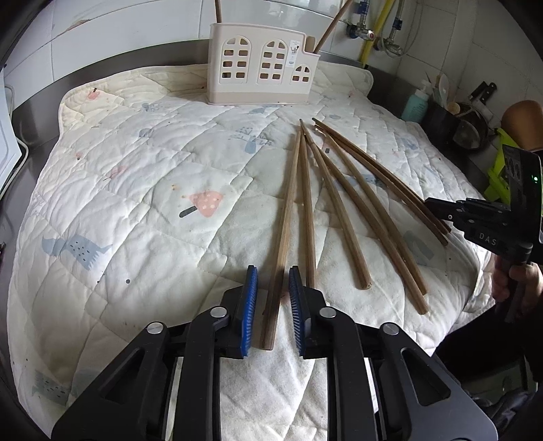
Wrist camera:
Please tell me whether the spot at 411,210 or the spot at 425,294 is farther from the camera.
The spot at 411,210.
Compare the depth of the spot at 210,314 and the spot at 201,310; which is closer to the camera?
The spot at 210,314.
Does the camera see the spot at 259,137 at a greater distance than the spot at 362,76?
No.
